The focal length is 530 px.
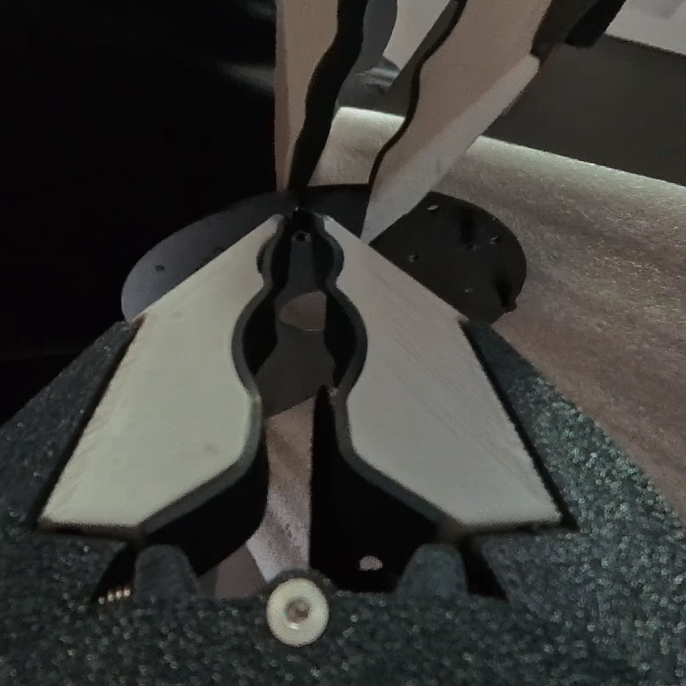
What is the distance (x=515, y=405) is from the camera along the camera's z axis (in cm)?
8.3

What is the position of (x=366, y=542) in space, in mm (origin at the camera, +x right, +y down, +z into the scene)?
(3, 27, 81)

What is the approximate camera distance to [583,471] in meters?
0.075

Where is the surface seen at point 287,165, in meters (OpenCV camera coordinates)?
(-0.017, -0.053, 0.147)

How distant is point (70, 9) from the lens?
24.3 cm

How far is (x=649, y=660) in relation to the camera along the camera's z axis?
0.059 m

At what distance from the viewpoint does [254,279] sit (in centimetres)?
10.5

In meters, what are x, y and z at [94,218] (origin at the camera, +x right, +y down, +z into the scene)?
(-0.147, -0.075, 0.293)

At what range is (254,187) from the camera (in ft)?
1.188

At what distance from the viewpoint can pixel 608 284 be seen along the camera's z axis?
0.223 m

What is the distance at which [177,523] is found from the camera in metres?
0.067

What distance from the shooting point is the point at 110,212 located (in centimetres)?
29.7
